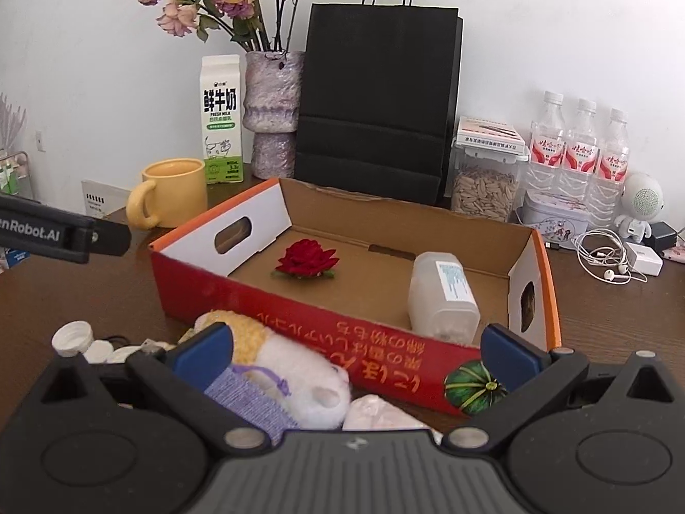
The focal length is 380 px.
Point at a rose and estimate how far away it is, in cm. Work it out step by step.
Location: (305, 260)
Edge pixels: (285, 252), (331, 268)
Size in the image = √((331 - 285)² + (268 - 252)²) = 49 px
Real size ≈ 5.1 cm
Depth = focal length × real size / size in the image = 380 × 5.1 / 49 = 39.6 cm
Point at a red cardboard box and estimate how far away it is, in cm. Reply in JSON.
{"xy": [225, 246], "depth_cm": 39.6}
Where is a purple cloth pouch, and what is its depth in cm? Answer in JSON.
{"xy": [242, 396], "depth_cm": 17.8}
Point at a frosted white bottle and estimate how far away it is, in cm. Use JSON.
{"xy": [444, 311], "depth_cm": 26.2}
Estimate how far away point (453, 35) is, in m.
0.48
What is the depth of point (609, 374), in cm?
7.4
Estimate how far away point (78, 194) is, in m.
1.16
